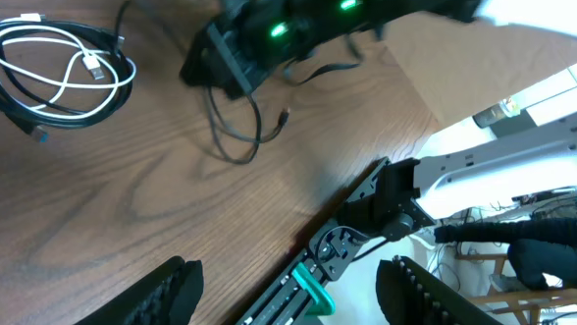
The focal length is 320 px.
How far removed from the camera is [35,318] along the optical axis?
10.70 inches

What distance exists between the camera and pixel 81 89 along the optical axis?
0.364 meters

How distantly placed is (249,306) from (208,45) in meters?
0.299

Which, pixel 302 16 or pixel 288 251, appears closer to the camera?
pixel 302 16

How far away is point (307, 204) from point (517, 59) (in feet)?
2.081

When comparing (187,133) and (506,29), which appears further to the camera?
(506,29)

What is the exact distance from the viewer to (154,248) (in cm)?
34.7

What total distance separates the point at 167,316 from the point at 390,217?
35.3 cm

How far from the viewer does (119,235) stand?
33.2 cm

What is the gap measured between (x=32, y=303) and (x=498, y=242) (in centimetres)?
211.5

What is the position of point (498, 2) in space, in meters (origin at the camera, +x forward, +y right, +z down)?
(0.187, 0.125, -0.095)

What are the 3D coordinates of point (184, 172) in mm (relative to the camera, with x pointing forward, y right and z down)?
(401, -130, 12)

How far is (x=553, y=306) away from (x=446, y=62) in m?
1.576

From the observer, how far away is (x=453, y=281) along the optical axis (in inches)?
83.36

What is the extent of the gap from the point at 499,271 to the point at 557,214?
2.230 feet

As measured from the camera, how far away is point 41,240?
0.293 meters

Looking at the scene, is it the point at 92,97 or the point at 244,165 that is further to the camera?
the point at 244,165

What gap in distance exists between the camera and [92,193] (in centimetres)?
33.2

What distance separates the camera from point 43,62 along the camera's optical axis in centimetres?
35.1

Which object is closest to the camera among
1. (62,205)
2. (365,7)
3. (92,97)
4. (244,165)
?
(365,7)

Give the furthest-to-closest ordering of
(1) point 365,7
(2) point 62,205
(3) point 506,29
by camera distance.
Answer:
1. (3) point 506,29
2. (2) point 62,205
3. (1) point 365,7

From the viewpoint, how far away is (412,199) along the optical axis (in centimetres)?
37.0

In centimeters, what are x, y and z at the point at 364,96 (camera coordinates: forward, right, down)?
(71.8, 17.1, -14.8)
